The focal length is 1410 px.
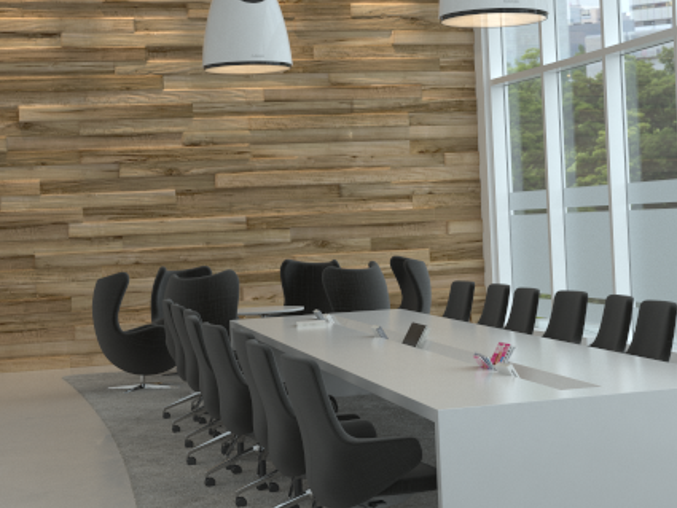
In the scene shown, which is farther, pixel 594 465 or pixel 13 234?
pixel 13 234

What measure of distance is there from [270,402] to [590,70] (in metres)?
9.00

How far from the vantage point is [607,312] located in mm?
9267

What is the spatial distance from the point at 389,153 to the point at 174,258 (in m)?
2.87

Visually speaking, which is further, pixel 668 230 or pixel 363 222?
pixel 363 222

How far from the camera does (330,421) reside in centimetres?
597

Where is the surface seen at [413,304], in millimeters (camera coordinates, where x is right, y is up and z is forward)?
(777, -526, 14626)

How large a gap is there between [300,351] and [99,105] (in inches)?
333

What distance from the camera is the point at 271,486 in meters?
8.21

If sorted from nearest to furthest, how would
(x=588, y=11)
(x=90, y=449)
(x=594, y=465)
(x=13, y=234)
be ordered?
(x=594, y=465) < (x=90, y=449) < (x=588, y=11) < (x=13, y=234)

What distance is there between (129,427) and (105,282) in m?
2.72

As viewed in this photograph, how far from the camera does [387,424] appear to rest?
10.6 m

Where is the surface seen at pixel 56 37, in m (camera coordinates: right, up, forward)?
(-3.21, 2.49, 16.70)

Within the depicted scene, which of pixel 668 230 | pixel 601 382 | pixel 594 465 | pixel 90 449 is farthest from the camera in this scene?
pixel 668 230

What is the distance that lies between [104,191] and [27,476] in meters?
7.75

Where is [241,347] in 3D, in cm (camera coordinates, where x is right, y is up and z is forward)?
(-51, -50, 774)

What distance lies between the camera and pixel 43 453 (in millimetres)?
10377

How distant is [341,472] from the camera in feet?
19.7

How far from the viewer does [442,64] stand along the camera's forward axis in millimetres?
17468

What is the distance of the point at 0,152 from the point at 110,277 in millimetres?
3582

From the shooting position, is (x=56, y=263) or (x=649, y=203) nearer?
(x=649, y=203)

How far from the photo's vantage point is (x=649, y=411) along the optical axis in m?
6.09

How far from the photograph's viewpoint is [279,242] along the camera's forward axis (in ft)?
56.3
